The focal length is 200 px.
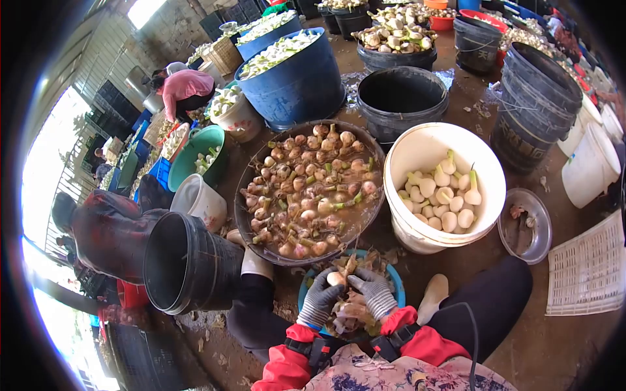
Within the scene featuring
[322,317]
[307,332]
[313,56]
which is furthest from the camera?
[313,56]

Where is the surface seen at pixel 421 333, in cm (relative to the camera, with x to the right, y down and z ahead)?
(17.9, 26.4, 31.1)

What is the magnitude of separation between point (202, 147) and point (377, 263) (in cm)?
151.7

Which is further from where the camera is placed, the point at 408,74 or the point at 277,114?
the point at 277,114

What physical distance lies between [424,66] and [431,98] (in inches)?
5.76

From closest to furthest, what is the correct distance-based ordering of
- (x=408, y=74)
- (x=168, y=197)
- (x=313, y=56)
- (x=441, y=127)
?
(x=441, y=127) → (x=408, y=74) → (x=313, y=56) → (x=168, y=197)

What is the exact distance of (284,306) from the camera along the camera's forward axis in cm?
74.2

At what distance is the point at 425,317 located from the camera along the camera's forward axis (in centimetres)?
46.8

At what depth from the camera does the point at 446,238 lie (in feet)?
1.209

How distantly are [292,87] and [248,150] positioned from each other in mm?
710

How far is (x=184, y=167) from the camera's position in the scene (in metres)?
1.290

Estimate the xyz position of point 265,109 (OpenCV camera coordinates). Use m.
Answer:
(-0.360, -0.500, 0.977)

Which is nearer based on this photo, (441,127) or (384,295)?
(384,295)

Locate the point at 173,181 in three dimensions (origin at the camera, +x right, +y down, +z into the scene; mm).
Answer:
(-1203, -149, 1188)

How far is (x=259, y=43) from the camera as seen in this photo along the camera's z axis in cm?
109.7

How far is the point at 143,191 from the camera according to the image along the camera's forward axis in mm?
803

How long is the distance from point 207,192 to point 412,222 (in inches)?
36.49

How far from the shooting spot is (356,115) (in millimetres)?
1060

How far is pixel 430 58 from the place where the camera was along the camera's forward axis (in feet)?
2.019

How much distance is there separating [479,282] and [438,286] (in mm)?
192

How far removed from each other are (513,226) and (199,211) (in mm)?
1470

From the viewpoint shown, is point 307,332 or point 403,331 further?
point 307,332

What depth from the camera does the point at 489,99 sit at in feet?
2.877
